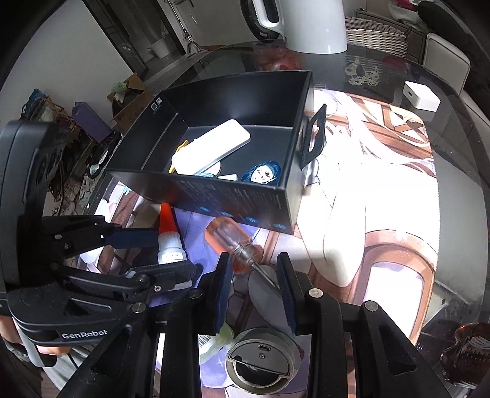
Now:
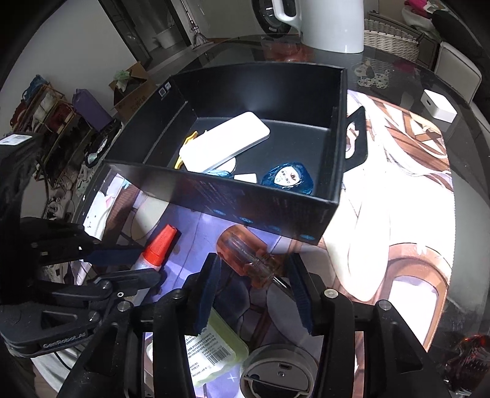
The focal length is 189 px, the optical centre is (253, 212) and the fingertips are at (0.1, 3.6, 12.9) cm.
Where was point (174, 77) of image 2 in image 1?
[164, 92]
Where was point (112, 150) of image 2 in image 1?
[112, 160]
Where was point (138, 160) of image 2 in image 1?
[136, 168]
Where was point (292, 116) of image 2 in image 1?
[268, 120]
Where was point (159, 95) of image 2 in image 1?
[151, 109]
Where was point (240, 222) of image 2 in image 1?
[222, 216]
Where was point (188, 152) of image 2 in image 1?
[179, 159]
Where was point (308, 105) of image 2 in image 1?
[282, 108]
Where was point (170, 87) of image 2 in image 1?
[161, 101]
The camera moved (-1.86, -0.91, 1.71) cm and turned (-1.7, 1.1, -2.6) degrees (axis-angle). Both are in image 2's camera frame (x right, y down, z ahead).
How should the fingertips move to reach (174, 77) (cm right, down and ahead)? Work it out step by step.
Match in image 1: (164, 92)
Lens distortion: too large to triangulate
Depth by eye ≈ 15.0 cm
Right of the camera ≈ -8.6 cm
Down from the camera ≈ -14.6 cm
From the fingertips = (right, down, depth) - fingertips = (-8.6, -14.6, 15.0) - (0.1, 3.6, 12.9) = (-8.7, -18.2, 2.1) cm
Between the fingers? no
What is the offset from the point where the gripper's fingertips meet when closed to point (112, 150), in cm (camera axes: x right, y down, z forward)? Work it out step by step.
Match in image 1: (112, 160)
Lens distortion: too large to triangulate
Depth by eye ≈ 12.3 cm
Right of the camera ≈ -12.3 cm
Down from the camera ≈ -5.4 cm
From the fingertips = (right, down, depth) - fingertips = (-12.3, -5.4, 12.3) - (0.1, 3.6, 12.9) = (-12.4, -9.0, -0.6) cm
Between the fingers? no
